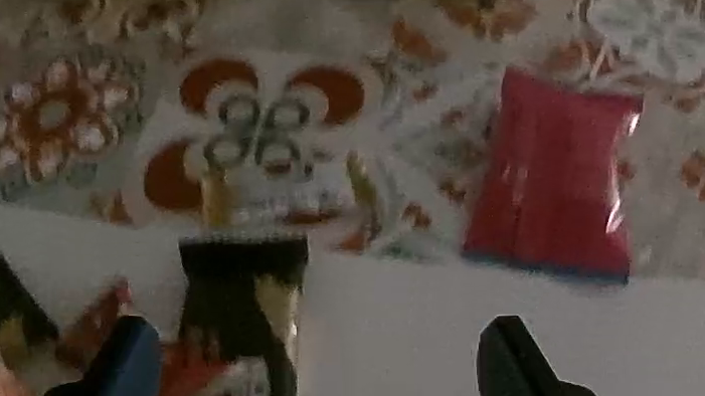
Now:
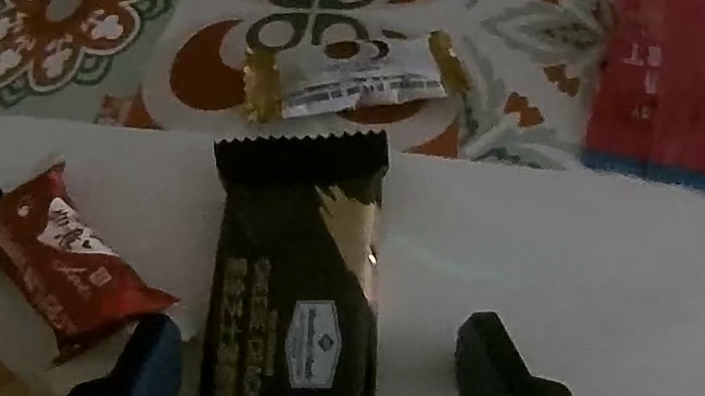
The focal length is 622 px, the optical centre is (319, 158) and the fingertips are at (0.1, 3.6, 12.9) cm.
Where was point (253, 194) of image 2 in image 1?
[207, 281]
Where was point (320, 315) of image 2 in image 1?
[255, 369]
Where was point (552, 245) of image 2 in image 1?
[432, 321]
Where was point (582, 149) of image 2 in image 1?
[462, 246]
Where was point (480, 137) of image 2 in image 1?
[382, 237]
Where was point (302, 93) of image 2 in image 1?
[245, 205]
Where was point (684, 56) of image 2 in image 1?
[548, 174]
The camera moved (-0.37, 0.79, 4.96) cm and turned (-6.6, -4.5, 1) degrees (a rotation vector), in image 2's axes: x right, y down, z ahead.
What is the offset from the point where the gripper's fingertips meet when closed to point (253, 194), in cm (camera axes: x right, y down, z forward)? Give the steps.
In image 1: (207, 281)
Lens distortion: too large to triangulate
Estimated depth ≈ 13.9 cm
Right of the camera = (x - centre x) × depth / focal length = (253 - 319) × 13.9 / 622 = -1.5 cm
Down from the camera = (y - centre y) × depth / focal length = (194 - 158) × 13.9 / 622 = 0.8 cm
From the fingertips = (right, down, depth) - fingertips = (-1.5, 0.8, 13.9) - (0.1, 3.6, 12.9) = (-1.6, -2.8, 1.0) cm
If I closed now, would that point be between the fingertips? no
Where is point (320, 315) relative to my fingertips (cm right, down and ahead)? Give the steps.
In image 1: (255, 369)
Lens distortion: too large to triangulate
Estimated depth ≈ 12.0 cm
Right of the camera = (x - centre x) × depth / focal length = (320 - 319) × 12.0 / 622 = 0.0 cm
Down from the camera = (y - centre y) × depth / focal length = (315 - 158) × 12.0 / 622 = 3.0 cm
From the fingertips = (right, down, depth) - fingertips = (0.0, 3.0, 12.0) - (0.1, 3.6, 12.9) = (-0.1, -0.6, -0.9) cm
If I closed now, would that point be between the fingertips? yes
